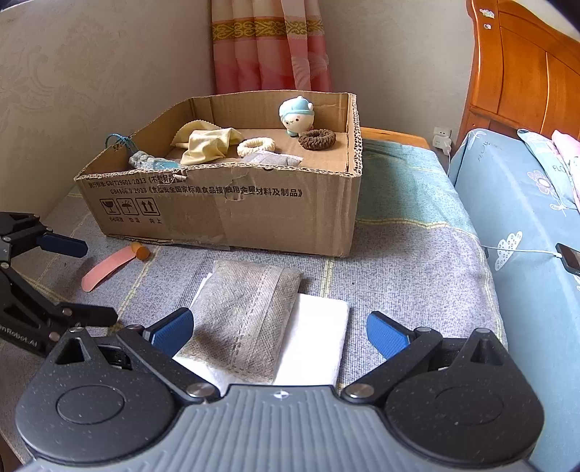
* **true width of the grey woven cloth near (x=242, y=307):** 6.1 centimeters
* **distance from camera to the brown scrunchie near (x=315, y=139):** 30.8 centimeters
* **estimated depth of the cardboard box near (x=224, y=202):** 18.7 centimeters
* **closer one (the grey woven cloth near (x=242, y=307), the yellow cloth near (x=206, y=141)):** The grey woven cloth
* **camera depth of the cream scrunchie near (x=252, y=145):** 31.8 centimeters
